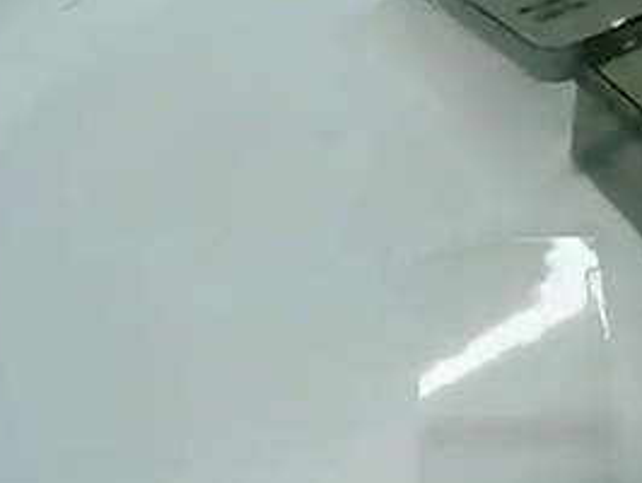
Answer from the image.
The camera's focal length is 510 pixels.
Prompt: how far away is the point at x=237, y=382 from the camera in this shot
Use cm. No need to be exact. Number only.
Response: 15

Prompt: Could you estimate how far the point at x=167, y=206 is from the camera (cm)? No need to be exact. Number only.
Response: 20

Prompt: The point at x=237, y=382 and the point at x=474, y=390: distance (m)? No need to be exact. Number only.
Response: 0.07

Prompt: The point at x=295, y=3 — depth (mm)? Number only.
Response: 236

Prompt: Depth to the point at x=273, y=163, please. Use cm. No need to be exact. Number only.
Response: 19

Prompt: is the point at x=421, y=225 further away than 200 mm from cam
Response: no

